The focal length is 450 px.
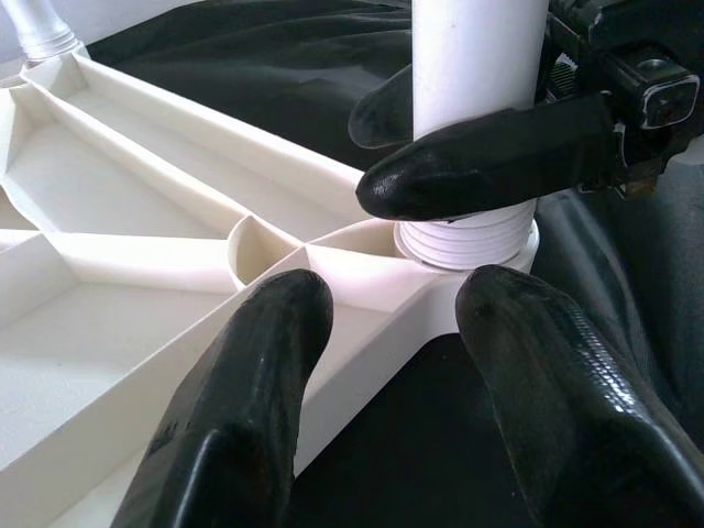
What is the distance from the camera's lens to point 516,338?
0.235 ft

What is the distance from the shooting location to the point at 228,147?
22.7cm

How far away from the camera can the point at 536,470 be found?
65 millimetres

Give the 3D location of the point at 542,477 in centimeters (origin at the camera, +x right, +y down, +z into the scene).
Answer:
(2.7, 3.0, 6.3)

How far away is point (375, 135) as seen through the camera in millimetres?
160

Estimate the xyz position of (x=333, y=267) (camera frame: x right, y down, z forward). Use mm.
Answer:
(-5, 1, 129)

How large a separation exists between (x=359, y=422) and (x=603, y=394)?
0.300 feet

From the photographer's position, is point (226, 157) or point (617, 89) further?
point (226, 157)

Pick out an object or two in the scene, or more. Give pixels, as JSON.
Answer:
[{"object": "corner socket", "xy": [527, 256]}]

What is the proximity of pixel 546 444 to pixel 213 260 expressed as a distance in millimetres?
108

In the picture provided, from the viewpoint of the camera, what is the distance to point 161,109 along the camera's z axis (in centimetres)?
26.1

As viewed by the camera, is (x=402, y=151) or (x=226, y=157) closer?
(x=402, y=151)

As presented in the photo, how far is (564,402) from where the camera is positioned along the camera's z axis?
0.193 ft

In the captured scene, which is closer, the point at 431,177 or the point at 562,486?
the point at 562,486

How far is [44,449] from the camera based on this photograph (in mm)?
92

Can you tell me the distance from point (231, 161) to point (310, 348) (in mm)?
171

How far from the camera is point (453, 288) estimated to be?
0.12 metres

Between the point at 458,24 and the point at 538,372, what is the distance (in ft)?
0.23
